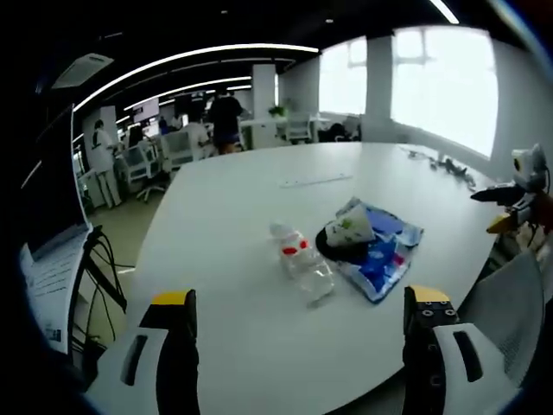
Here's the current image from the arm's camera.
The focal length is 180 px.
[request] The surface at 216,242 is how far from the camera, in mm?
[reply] 384 millimeters
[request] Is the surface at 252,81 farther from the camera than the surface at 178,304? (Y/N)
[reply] Y
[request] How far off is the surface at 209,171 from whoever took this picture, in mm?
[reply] 788 millimeters
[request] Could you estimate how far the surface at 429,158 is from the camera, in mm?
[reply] 1087 millimeters
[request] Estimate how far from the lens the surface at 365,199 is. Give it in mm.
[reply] 542 millimeters
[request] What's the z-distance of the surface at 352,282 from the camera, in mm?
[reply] 294 millimeters
